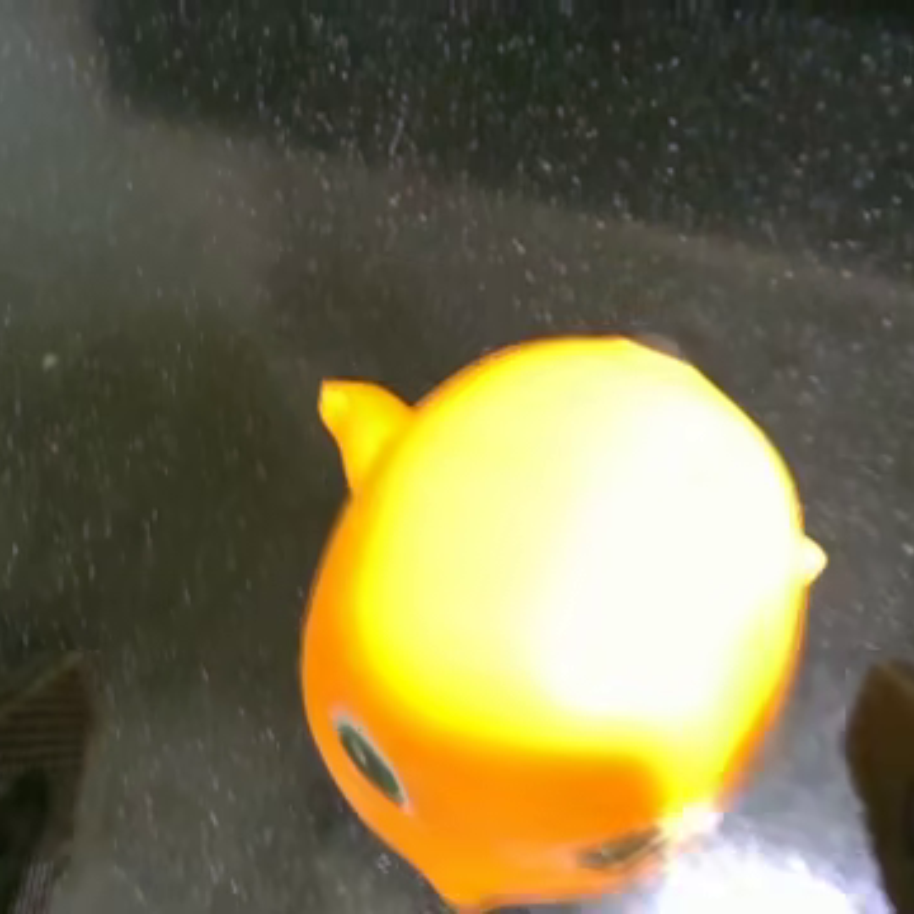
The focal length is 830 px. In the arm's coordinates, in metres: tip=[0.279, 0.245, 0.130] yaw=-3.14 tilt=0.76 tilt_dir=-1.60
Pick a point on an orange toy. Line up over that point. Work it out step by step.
Orange toy: at (572, 562)
Going straight down, the gripper lands at: (423, 763)
Gap right in the image ≈ 0.015 m
Gap up in the image ≈ 0.022 m
Image right, in the arm's axes = (cos(yaw), sin(yaw)) = (cos(-3.14), sin(-3.14)) = (-1.000, -0.002)
Image up, in the arm's axes = (-sin(yaw), cos(yaw)) = (0.002, -1.000)
Move = gap right × image right + gap up × image up = 0.015 × (-1.000, -0.002) + 0.022 × (0.002, -1.000) = (-0.015, -0.022) m
Goal = tip + move = (0.279, 0.245) + (-0.015, -0.022) = (0.264, 0.223) m
Distance to move = √((-0.015)² + (-0.022)²) = 0.027 m
Lined up to begin with (within 0.02 m)? 0.027 ≥ 0.02, so no
